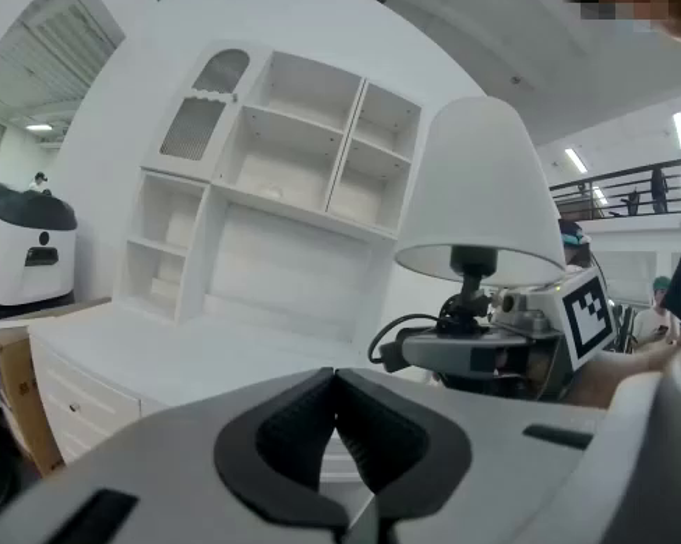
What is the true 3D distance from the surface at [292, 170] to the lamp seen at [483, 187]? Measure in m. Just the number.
0.927
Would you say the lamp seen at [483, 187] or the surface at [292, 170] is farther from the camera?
surface at [292, 170]
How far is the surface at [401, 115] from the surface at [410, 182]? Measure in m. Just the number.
0.409
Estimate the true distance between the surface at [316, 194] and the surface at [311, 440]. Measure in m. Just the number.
0.955
